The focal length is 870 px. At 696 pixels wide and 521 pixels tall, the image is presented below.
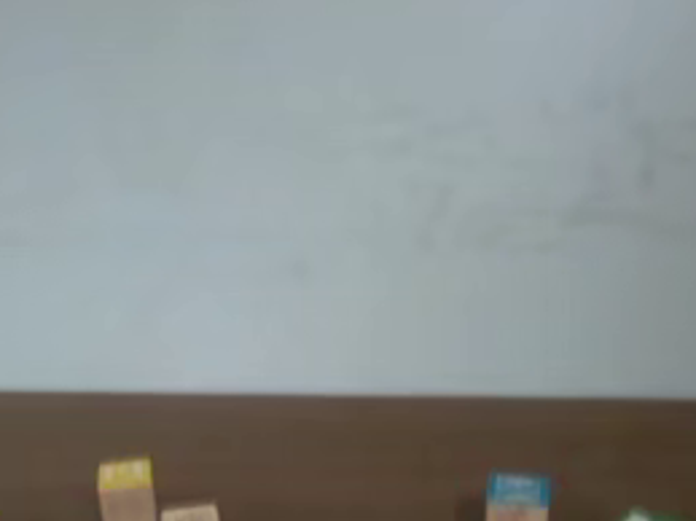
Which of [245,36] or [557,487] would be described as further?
[245,36]

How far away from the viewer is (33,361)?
664 millimetres

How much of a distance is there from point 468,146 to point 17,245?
1.100 feet

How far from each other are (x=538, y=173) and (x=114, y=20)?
301mm

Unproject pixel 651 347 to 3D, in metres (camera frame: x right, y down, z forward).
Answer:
(0.207, 0.062, 0.631)

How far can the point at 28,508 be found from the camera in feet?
1.663

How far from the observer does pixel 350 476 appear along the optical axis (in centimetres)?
54.1

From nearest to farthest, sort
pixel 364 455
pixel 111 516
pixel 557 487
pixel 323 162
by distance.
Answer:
pixel 111 516
pixel 557 487
pixel 364 455
pixel 323 162

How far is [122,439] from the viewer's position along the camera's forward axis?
59.1 centimetres

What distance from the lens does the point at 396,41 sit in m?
0.581

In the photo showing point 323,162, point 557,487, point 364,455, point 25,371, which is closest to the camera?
point 557,487

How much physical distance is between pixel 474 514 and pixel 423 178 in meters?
0.226

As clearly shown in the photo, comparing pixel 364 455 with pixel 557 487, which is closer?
pixel 557 487

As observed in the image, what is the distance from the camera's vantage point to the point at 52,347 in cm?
66.0

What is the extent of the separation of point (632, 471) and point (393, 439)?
0.483 ft

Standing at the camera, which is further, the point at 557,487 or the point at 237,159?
the point at 237,159

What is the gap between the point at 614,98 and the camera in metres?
0.583

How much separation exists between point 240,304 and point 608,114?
10.93 inches

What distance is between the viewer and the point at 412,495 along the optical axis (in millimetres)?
520

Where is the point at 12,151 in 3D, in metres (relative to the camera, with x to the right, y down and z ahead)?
(-0.245, -0.080, 0.616)

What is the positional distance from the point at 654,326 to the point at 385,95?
24.3cm

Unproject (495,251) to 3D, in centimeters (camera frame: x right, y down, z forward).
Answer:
(9.9, -0.5, 61.8)

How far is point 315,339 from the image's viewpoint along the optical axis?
645 millimetres
